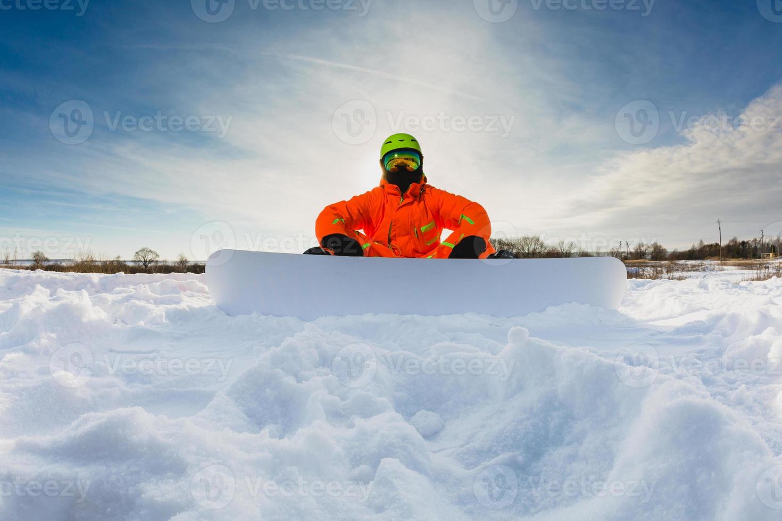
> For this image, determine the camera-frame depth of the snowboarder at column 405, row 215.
roughly 83.7 inches
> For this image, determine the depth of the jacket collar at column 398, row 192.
roughly 84.7 inches
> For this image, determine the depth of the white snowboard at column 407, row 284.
roughly 68.8 inches
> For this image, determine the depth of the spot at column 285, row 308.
roughly 70.1 inches
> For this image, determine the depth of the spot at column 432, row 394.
roughly 42.8 inches
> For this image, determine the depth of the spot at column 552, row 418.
roughly 37.4 inches
